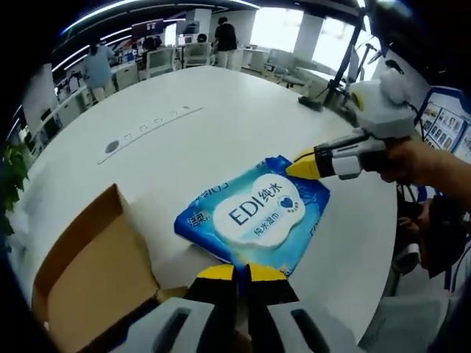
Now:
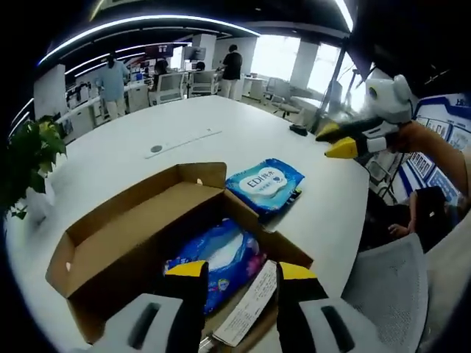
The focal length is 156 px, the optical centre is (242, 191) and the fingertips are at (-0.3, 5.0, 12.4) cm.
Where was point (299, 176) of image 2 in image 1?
[323, 193]
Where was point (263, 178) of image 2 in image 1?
[263, 201]
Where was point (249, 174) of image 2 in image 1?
[235, 191]
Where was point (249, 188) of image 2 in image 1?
[233, 229]
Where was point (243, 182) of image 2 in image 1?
[221, 210]
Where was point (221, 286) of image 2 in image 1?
out of view
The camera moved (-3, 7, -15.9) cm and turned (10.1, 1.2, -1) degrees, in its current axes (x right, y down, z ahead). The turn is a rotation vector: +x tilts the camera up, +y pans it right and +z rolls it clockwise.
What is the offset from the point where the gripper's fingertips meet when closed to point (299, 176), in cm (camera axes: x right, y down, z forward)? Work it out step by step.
Same point in image 1: (323, 193)
Lens distortion: small
Without the rotation = (323, 193) rotated by (-10.1, -1.2, 1) degrees = (320, 222)
Parallax in y = 222 - 176 = 46 px
Pixels from centre = 222 - 191 = 31 px
Depth = (focal length · move down - pixels from centre · move ahead) / parallax = (156 · 7 - 31 · (-15.9)) / 46 = (1092 - (-492.9)) / 46 = 1584.9 / 46 = 34.5 cm
Right of the camera ≈ 13.2 cm
Down from the camera ≈ -3.7 cm
Offset = (right, down, depth) - fingertips = (13.2, -3.7, 34.5) - (-0.3, 5.0, 12.4) = (13.5, -8.7, 22.1) cm
Between the fingers? no
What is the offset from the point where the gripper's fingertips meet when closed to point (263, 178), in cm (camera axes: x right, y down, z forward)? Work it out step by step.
Same point in image 1: (263, 201)
Lens distortion: small
Without the rotation = (263, 201) rotated by (-10.1, -1.2, 1) degrees = (260, 230)
Parallax in y = 230 - 178 = 52 px
Pixels from centre = 230 - 191 = 39 px
Depth = (focal length · move down - pixels from centre · move ahead) / parallax = (156 · 7 - 39 · (-15.9)) / 52 = (1092 - (-620.1)) / 52 = 1712.1 / 52 = 32.9 cm
Right of the camera ≈ 4.5 cm
Down from the camera ≈ -2.9 cm
Offset = (right, down, depth) - fingertips = (4.5, -2.9, 32.9) - (-0.3, 5.0, 12.4) = (4.8, -7.9, 20.5) cm
Between the fingers? no
